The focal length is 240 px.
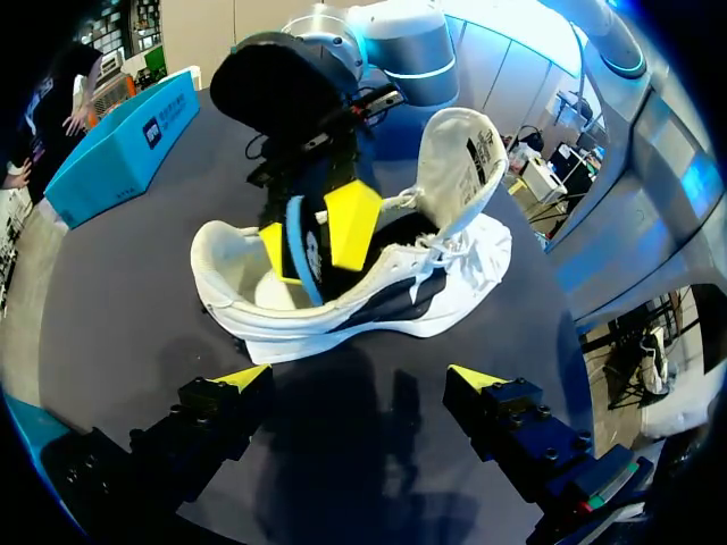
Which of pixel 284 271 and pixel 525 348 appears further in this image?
pixel 525 348

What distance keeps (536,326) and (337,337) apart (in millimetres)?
240

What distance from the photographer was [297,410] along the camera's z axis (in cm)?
17.5

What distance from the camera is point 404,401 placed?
188 millimetres

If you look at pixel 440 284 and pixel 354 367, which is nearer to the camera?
pixel 440 284

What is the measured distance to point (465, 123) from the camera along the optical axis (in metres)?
0.104

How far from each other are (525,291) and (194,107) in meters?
0.813

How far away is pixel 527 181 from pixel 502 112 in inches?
30.64

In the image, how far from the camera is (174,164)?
0.309 metres

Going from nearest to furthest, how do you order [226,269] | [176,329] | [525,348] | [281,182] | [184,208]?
[226,269] < [281,182] < [176,329] < [525,348] < [184,208]

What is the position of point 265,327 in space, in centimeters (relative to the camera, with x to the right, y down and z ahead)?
(-5.8, 3.0, 13.5)

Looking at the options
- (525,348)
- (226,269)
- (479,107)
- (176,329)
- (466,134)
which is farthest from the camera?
(479,107)

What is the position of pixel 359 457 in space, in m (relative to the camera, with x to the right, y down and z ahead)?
(-0.002, 0.150, 0.161)

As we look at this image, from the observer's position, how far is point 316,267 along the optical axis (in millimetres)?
127

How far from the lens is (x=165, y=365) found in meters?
0.170

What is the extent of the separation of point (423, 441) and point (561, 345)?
0.223 metres

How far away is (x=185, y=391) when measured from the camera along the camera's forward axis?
5.9 cm

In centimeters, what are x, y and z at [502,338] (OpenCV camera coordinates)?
(15.4, 6.6, 22.4)

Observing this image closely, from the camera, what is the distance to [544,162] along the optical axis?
1588 mm

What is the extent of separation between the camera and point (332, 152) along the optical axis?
12.6cm

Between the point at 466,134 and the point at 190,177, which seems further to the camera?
the point at 190,177

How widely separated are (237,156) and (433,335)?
1.272ft

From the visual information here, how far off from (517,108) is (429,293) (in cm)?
271.9
